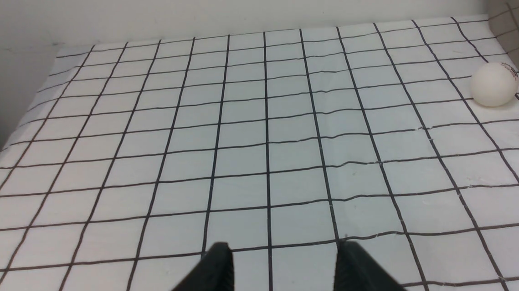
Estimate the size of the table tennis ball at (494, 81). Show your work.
Actual size ≈ 3.9 cm
Edge pixels: (494, 62), (494, 106)
Apparent size = 106 - 62 = 44 px
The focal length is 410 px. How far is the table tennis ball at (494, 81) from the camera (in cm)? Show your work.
Distance from the camera = focal length · actual size / apparent size = 410 · 3.9 / 44 = 36.3 cm
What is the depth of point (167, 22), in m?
0.56
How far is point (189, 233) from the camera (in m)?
0.31
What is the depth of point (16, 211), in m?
0.35
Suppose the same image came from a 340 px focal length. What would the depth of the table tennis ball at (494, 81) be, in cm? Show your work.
Distance from the camera = focal length · actual size / apparent size = 340 · 3.9 / 44 = 30.1 cm
